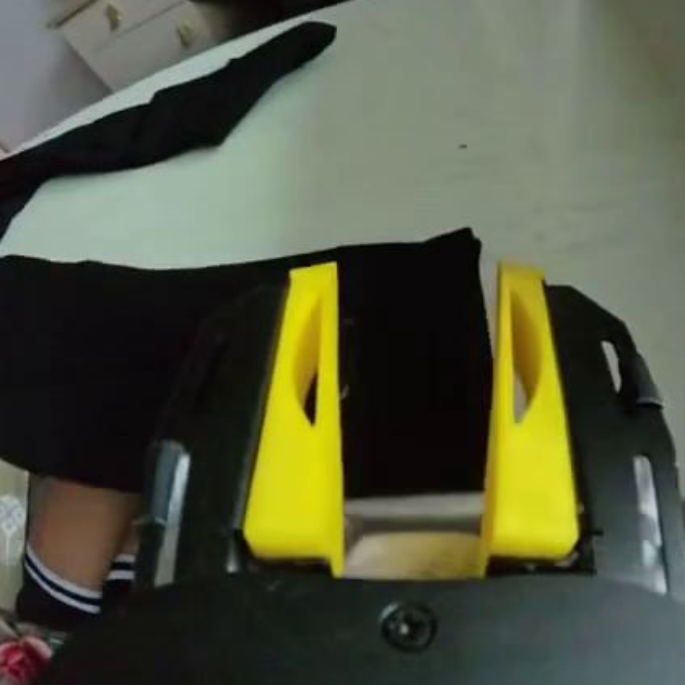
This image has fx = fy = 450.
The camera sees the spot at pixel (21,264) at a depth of 18.6 in.
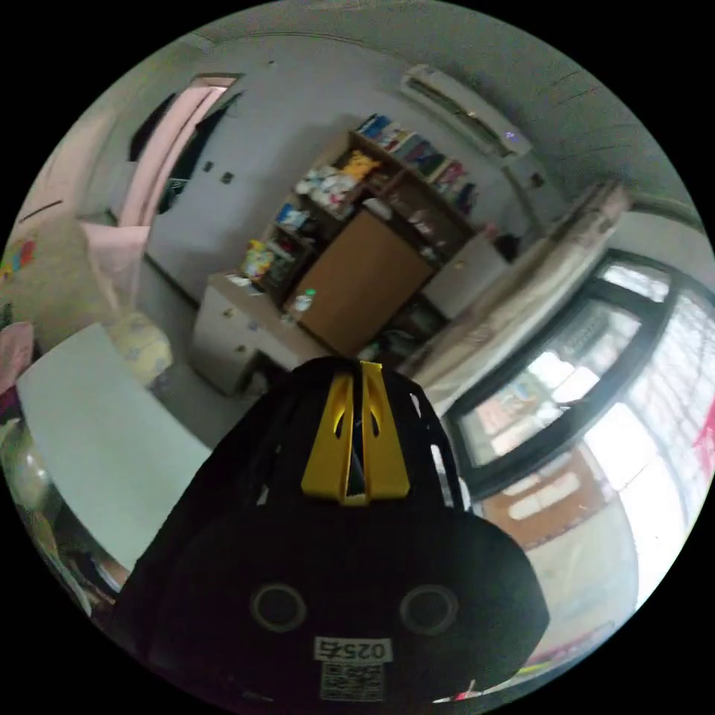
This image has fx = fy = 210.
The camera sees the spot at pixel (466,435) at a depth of 51.7 in.
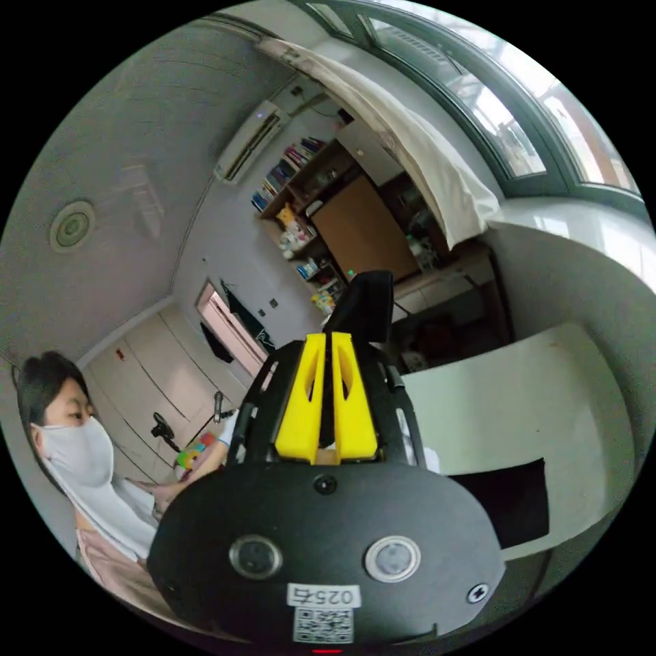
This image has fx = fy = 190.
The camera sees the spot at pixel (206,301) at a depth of 131.4 in.
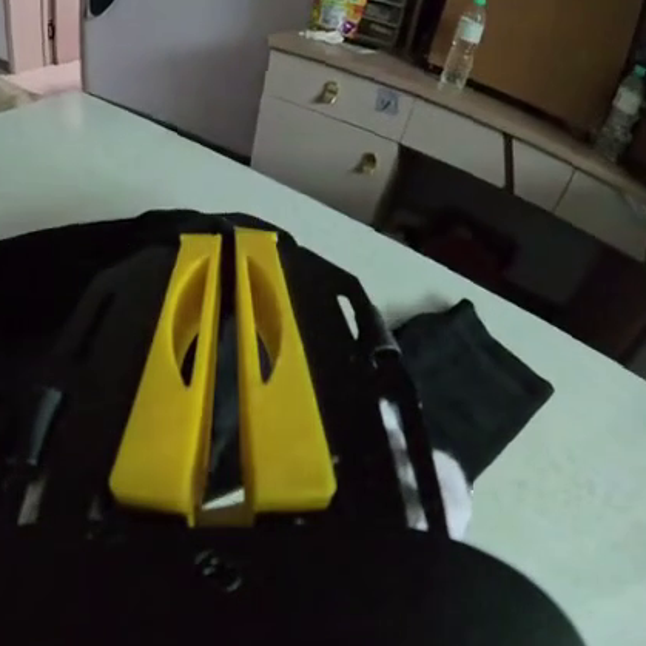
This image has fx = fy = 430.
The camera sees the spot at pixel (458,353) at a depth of 17.9 in.
